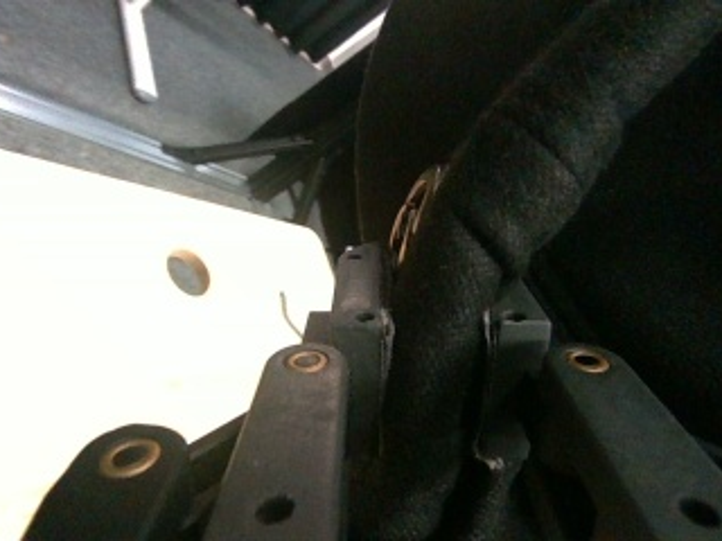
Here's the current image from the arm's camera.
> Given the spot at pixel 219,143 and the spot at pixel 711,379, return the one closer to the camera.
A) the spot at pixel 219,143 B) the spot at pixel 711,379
B)
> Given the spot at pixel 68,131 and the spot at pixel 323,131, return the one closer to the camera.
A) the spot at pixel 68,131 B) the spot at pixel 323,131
A)
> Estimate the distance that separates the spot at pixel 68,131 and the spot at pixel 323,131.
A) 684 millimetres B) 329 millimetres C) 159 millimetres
A)
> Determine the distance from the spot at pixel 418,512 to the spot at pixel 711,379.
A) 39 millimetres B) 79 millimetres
B)
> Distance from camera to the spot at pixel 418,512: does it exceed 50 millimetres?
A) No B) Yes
B)
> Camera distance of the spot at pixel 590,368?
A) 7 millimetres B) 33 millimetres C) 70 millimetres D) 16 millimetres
C)
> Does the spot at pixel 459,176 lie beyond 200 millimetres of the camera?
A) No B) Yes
A)
